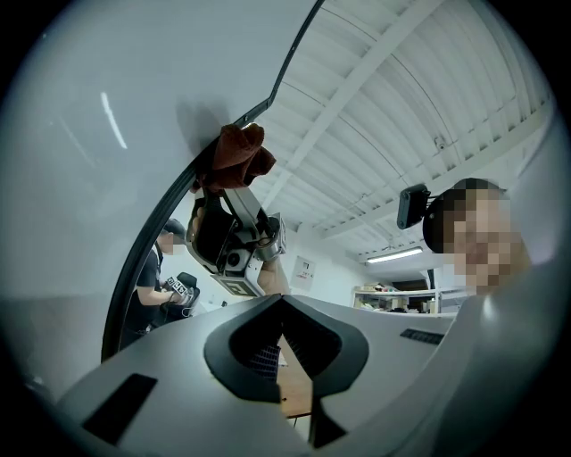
Say the depth of the point at (310, 152). 142 cm
Say the depth of the point at (373, 275). 346 cm
Say the depth of the point at (276, 148). 151 cm
Say the depth of the point at (314, 134). 111 cm
Say the depth of the point at (275, 153). 159 cm
Say the depth of the point at (344, 204). 198 cm
Straight-line distance, the point at (310, 152) to the point at (275, 153)? 45 cm
